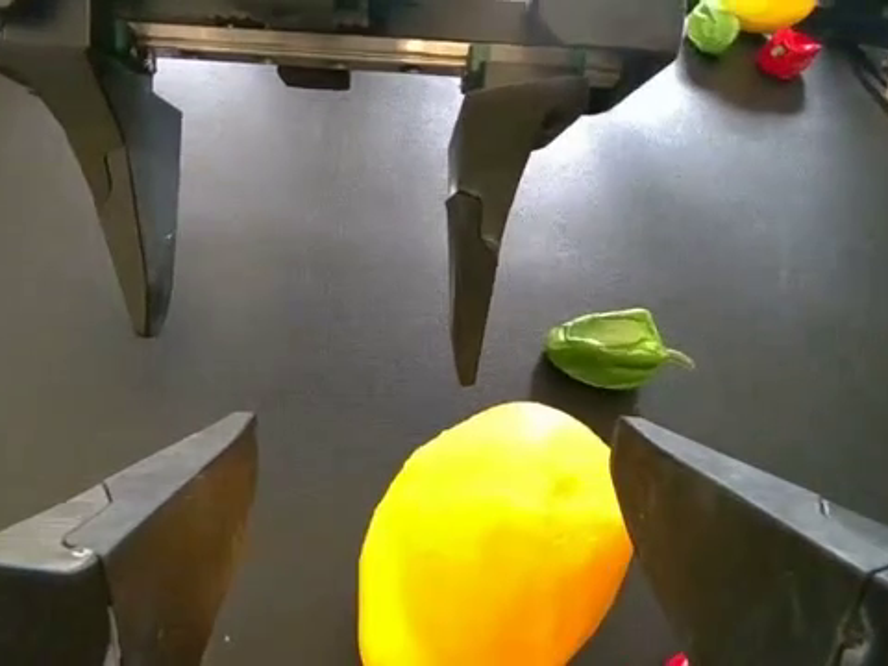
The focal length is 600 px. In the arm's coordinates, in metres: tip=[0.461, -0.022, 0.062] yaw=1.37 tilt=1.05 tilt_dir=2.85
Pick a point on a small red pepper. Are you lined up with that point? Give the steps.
Small red pepper: at (789, 54)
Spot straight below the gripper: (400, 496)
Gap right in the picture ≈ 0.267 m
Gap up in the picture ≈ 0.323 m
Picture right, in the arm's axes = (cos(yaw), sin(yaw)) = (cos(1.37), sin(1.37)) = (0.199, 0.980)
Picture up, in the arm's axes = (-sin(yaw), cos(yaw)) = (-0.980, 0.199)
Move = gap right * picture right + gap up * picture up = 0.267 * (0.199, 0.980) + 0.323 * (-0.980, 0.199) = (-0.263, 0.326) m
New position = tip + move = (0.461, -0.022) + (-0.263, 0.326) = (0.198, 0.304) m
Distance to move = sqrt((-0.263)^2 + 0.326^2) = 0.419 m
Lined up (within 0.02 m)? 0.419 >= 0.02, so no
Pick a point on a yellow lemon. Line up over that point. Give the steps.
Yellow lemon: at (496, 546)
Spot straight below the gripper: (400, 496)
Gap right in the picture ≈ 0.017 m
Gap up in the picture ≈ -0.013 m
Picture right, in the arm's axes = (cos(yaw), sin(yaw)) = (cos(1.37), sin(1.37)) = (0.199, 0.980)
Picture up, in the arm's axes = (-sin(yaw), cos(yaw)) = (-0.980, 0.199)
Move = gap right * picture right + gap up * picture up = 0.017 * (0.199, 0.980) + (-0.013) * (-0.980, 0.199) = (0.016, 0.014) m
New position = tip + move = (0.461, -0.022) + (0.016, 0.014) = (0.477, -0.008) m
Distance to move = sqrt(0.016^2 + 0.014^2) = 0.021 m
Lined up before the move (within 0.02 m)? 0.021 >= 0.02, so no
